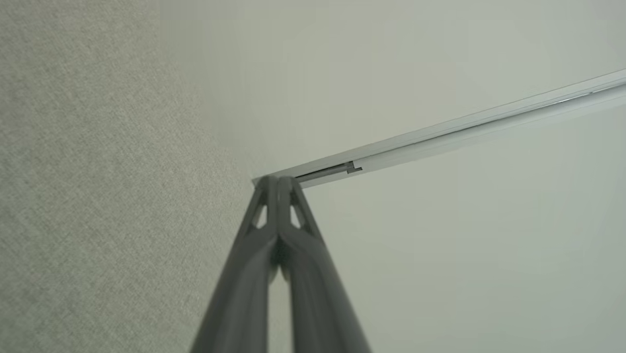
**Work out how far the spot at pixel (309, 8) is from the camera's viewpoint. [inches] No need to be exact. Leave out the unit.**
22

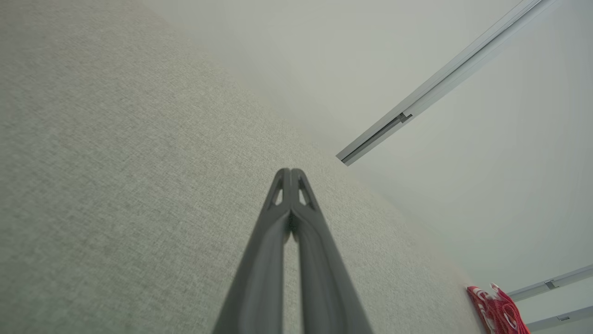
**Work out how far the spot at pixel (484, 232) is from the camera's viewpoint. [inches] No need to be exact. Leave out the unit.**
34

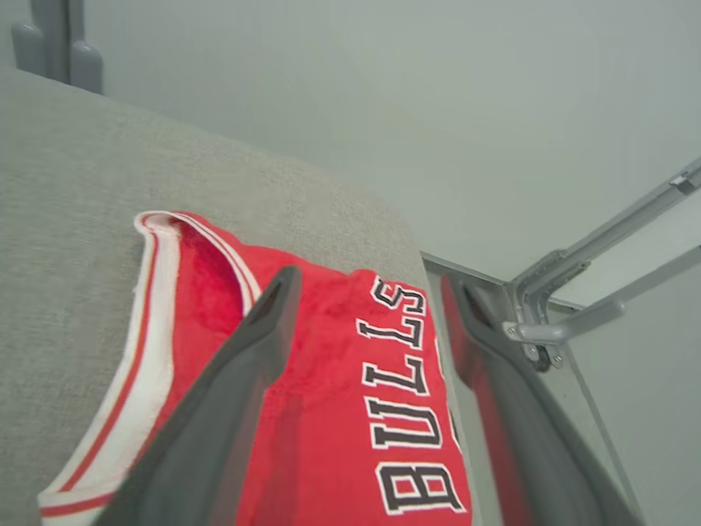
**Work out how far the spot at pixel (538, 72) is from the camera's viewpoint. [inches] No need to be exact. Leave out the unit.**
20

